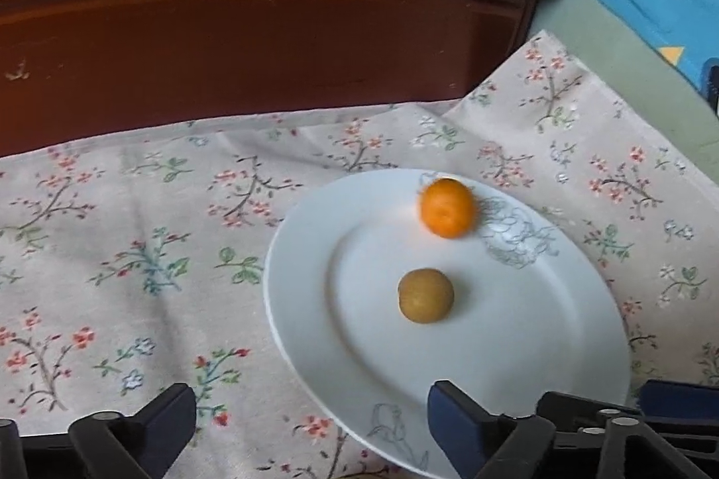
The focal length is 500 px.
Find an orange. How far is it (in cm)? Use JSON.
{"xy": [446, 201], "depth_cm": 27.6}
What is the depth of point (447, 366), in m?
0.227
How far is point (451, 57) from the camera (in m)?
0.353
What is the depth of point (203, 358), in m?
0.217
